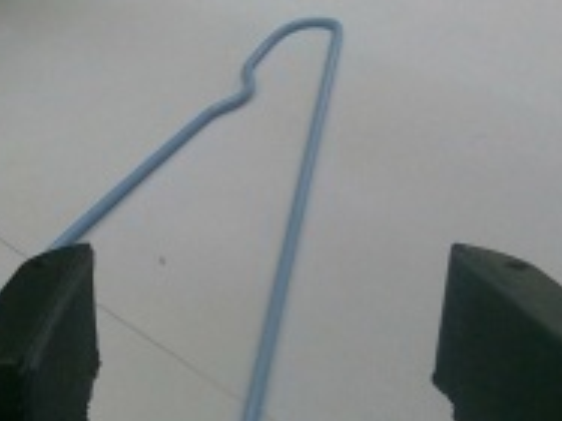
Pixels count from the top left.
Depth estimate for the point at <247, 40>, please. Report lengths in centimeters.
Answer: ~33.6 centimeters
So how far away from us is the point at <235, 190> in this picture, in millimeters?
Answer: ~265 millimeters
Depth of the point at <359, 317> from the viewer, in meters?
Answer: ~0.223 meters
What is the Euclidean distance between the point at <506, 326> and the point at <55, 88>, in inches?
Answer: ~11.0 inches
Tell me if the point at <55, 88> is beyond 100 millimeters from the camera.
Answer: Yes
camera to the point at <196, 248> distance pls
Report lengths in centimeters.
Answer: ~24.5 centimeters
